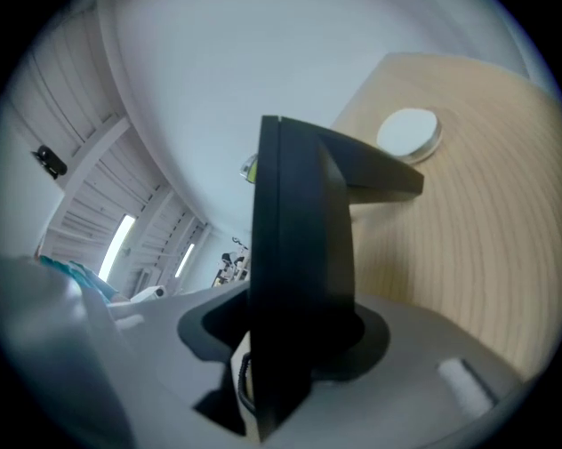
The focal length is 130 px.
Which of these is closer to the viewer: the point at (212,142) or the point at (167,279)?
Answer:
The point at (212,142), I think.
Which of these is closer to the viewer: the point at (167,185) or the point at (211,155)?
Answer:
The point at (211,155), I think.
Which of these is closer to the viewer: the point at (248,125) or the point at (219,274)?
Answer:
The point at (248,125), I think.
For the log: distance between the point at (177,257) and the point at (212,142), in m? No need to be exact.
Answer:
I'd say 4.6 m.
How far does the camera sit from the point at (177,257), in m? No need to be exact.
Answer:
It's 3.9 m away.
